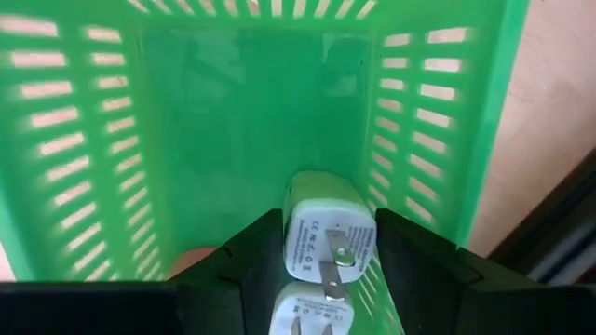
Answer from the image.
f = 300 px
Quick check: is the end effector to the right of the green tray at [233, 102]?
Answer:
yes
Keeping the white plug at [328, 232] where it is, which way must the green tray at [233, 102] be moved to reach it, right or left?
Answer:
right
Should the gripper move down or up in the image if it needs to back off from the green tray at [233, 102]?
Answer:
down
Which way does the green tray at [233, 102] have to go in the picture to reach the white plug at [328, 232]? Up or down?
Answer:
down
